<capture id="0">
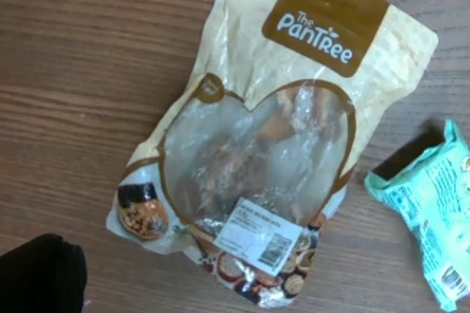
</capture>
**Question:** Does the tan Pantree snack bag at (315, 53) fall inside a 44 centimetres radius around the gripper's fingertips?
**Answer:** Yep.

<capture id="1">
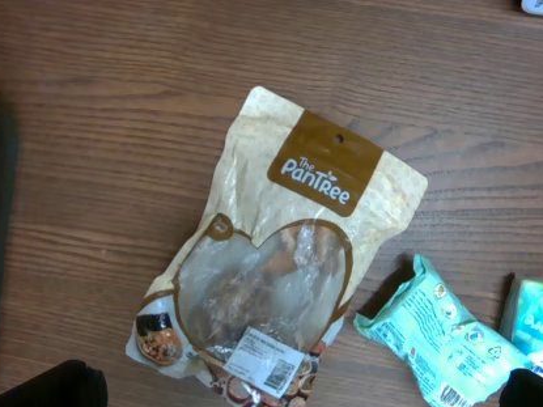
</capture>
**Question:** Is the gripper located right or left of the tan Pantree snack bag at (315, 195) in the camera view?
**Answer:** Left.

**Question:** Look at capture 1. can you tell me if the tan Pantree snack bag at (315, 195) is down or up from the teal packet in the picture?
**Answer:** Up.

